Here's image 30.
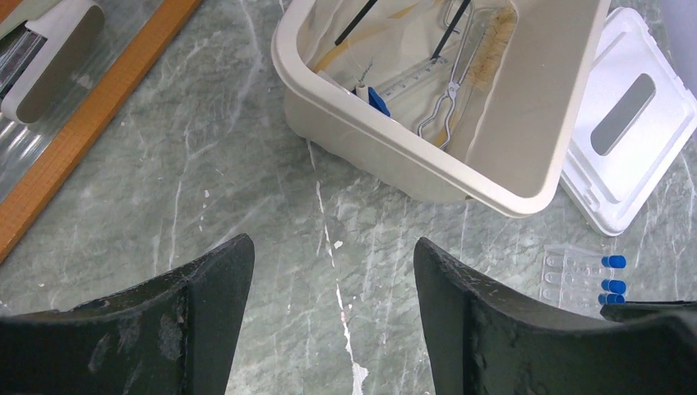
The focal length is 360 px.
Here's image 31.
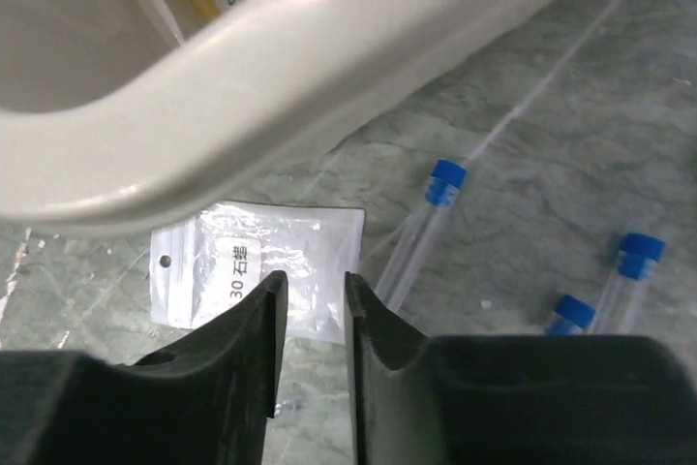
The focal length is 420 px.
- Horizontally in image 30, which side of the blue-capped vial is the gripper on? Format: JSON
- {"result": "left"}
